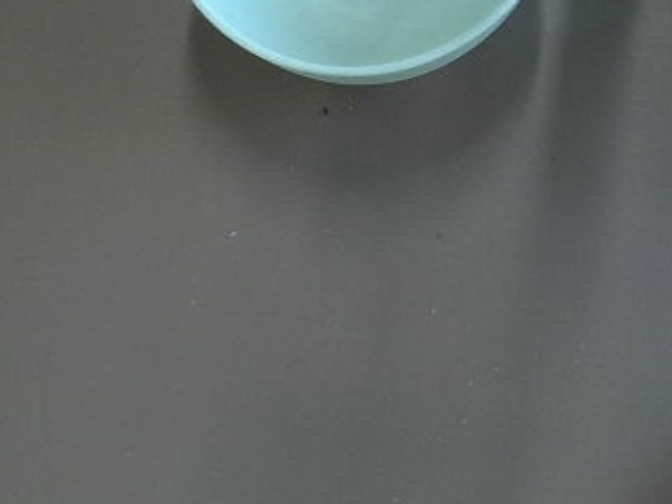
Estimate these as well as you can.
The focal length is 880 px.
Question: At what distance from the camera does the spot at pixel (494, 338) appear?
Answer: 31.9 centimeters

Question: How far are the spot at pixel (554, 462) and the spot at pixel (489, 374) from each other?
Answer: 3.9 centimeters

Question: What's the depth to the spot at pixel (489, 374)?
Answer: 31.8 centimeters

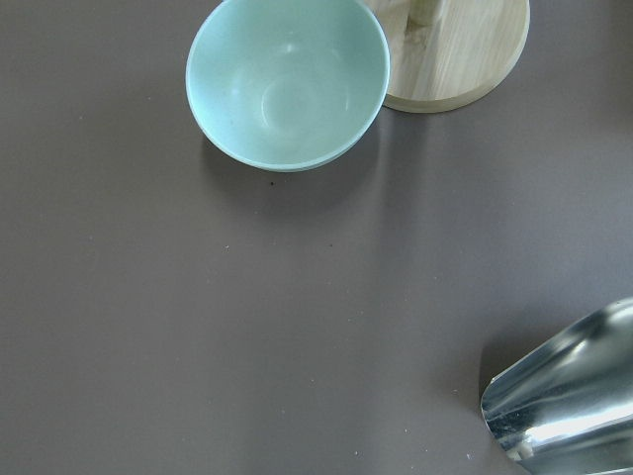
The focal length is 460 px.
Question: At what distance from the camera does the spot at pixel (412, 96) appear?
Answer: 33.6 centimeters

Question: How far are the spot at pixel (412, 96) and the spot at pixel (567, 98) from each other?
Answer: 11.2 centimeters

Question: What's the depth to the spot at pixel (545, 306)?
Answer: 31.6 centimeters

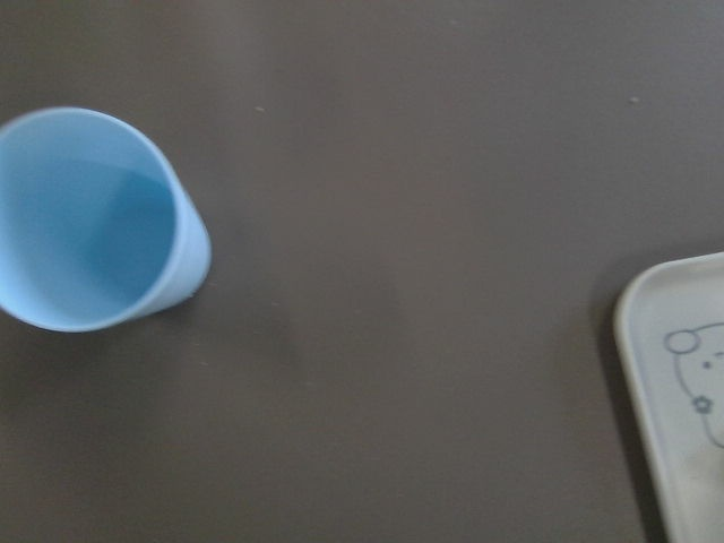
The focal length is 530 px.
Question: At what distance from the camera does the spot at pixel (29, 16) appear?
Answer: 27.2 centimeters

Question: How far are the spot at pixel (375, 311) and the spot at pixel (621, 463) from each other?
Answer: 14.8 centimeters

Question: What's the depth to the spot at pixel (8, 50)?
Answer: 27.0 centimeters

